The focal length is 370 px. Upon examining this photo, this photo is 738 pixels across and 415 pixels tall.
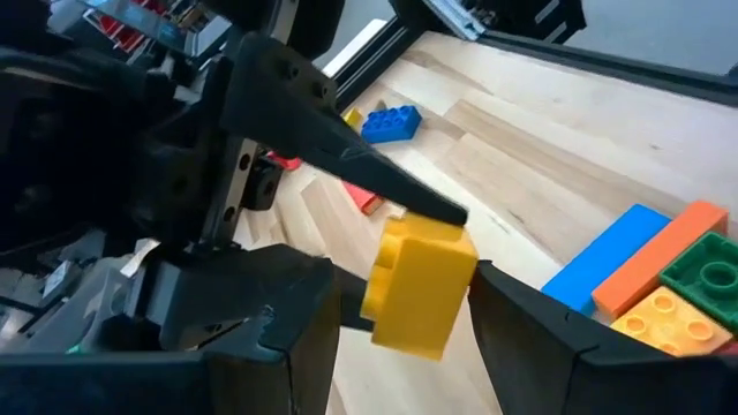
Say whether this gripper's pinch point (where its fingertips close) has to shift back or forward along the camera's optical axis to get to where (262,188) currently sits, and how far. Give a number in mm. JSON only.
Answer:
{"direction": "forward", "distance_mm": 45}

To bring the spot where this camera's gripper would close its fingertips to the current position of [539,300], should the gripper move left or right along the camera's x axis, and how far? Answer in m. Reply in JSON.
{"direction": "right", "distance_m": 0.025}

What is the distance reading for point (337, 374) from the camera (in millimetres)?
289

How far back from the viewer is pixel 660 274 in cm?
18.0

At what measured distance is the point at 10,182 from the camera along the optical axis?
0.289ft

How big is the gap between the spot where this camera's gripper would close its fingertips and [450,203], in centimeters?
2.5

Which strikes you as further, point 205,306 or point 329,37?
point 329,37

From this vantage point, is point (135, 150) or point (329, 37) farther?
point (329, 37)

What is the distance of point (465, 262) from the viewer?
91mm

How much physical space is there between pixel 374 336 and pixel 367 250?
0.810 ft

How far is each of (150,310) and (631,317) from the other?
8.13 inches

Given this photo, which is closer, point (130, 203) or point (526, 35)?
point (130, 203)

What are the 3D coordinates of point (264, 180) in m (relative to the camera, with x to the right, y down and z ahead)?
(-0.044, -0.013, 0.154)

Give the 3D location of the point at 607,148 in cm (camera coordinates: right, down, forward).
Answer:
(16.5, -4.4, 26.1)

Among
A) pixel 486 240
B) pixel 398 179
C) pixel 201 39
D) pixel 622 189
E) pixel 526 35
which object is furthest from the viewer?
pixel 201 39

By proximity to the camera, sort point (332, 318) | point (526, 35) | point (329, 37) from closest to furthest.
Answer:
point (332, 318)
point (329, 37)
point (526, 35)

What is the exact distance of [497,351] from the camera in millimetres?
86

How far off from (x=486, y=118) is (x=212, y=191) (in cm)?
28.4

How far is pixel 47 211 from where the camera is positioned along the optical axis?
0.100m

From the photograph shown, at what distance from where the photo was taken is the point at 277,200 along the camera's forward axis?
19.64 inches

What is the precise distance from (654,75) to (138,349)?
35.2 cm

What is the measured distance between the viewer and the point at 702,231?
7.10 inches

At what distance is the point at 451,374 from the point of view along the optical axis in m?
0.237

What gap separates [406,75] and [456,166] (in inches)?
7.86

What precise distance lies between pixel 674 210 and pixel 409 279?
206 mm

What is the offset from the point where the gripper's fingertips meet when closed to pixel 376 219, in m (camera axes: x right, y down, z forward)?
(-0.006, -0.011, 0.252)

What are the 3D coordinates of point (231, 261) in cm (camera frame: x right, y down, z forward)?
(-4.9, 1.7, 13.0)
